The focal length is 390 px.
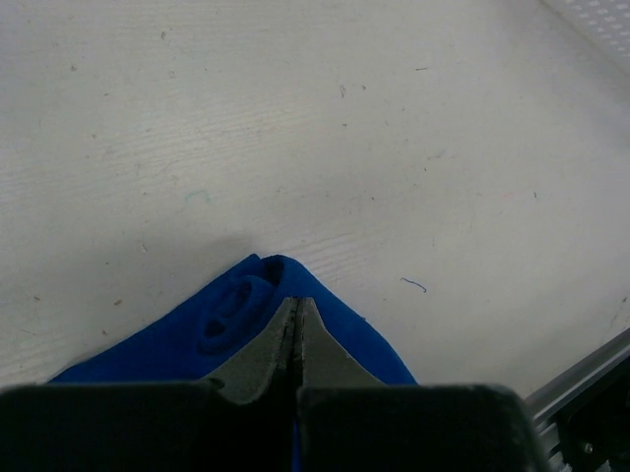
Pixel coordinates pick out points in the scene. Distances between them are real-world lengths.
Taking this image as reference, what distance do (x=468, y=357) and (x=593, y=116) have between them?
23.8 centimetres

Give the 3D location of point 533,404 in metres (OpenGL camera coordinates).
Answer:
(0.180, -0.141, -0.322)

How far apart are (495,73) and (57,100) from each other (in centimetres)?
27.7

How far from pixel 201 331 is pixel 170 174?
0.270ft

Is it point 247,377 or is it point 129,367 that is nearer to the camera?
point 247,377

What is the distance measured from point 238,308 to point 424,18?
0.220 metres

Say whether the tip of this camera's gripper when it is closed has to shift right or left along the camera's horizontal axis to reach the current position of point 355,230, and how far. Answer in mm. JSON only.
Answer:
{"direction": "right", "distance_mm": 30}

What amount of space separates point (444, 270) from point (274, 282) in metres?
0.128

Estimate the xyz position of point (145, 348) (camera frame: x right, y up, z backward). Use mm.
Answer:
(-88, -55, -190)

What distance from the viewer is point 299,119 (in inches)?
8.67

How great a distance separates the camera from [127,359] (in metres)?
0.187

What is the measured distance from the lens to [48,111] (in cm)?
17.1

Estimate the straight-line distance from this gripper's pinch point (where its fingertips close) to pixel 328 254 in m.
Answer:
0.087

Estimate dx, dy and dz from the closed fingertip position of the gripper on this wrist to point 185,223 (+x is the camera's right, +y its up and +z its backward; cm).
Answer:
(-6.2, 3.2, -5.0)

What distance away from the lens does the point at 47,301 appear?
175 millimetres

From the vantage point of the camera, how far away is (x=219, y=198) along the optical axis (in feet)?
0.670

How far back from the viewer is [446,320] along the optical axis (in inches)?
10.85

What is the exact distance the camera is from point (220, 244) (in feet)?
0.677

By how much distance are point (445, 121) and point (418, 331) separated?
14.7cm

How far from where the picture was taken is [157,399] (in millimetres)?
32

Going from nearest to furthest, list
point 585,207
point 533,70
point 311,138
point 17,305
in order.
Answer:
point 17,305
point 311,138
point 533,70
point 585,207

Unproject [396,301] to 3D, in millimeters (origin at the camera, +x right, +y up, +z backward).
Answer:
(50, -42, -256)

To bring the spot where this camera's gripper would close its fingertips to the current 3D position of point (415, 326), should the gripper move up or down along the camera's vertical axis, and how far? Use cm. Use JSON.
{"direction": "down", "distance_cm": 3.6}

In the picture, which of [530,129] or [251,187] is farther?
[530,129]

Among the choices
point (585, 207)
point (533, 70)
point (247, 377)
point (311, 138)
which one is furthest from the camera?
point (585, 207)

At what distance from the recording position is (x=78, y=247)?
0.587ft

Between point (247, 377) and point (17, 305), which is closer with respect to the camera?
point (247, 377)
